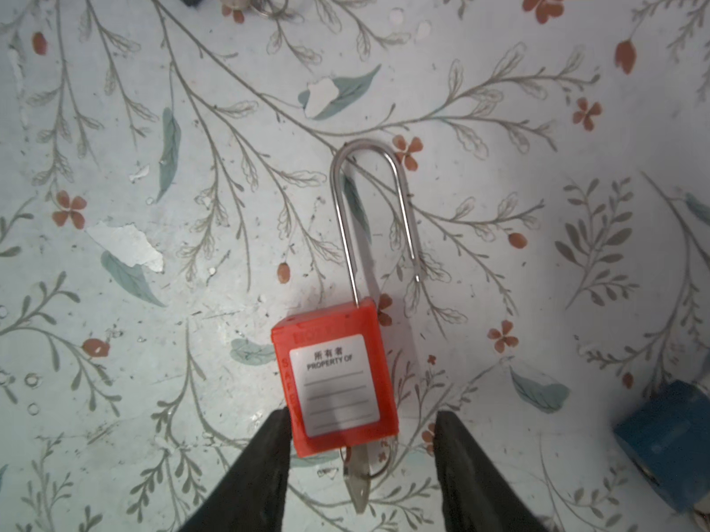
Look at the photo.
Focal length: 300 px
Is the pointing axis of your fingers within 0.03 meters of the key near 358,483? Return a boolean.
false
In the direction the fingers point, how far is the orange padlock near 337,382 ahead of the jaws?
15 millimeters or so.
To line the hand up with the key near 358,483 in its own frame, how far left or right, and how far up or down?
Go 1 millimeter to the left and 53 millimeters down.
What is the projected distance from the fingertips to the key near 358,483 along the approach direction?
13 millimeters from the fingertips.
